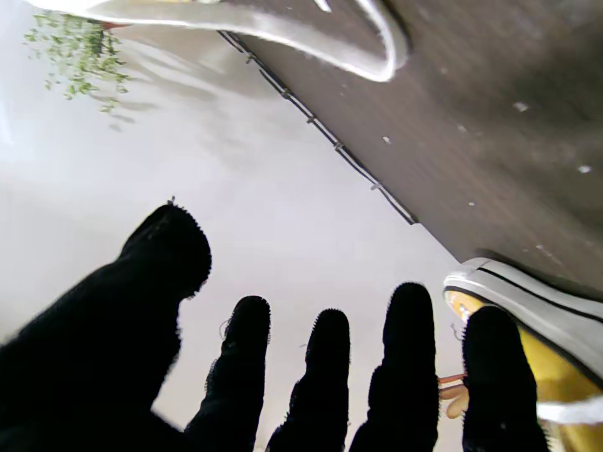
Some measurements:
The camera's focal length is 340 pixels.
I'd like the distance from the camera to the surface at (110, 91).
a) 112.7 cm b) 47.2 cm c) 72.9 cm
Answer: b
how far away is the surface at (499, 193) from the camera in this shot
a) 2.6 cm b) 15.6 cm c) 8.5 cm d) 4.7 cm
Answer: b
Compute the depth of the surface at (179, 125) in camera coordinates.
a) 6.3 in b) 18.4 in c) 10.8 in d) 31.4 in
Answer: b
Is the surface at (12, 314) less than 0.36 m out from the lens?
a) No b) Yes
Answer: a
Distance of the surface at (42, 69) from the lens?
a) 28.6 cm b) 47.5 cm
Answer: b
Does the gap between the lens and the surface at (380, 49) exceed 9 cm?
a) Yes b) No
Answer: a
